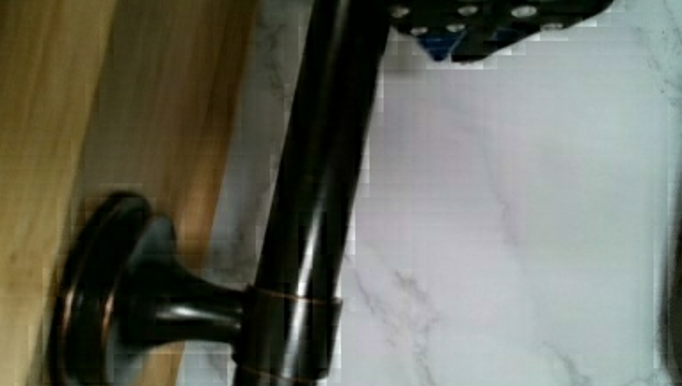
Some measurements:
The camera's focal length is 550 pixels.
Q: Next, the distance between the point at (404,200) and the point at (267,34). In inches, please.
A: 3.6
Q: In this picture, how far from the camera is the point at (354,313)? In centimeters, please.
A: 22.9
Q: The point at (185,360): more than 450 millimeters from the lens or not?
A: no
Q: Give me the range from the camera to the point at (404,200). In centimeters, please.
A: 23.2
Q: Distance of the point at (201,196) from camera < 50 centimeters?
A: yes
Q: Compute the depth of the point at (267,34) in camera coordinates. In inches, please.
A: 9.2
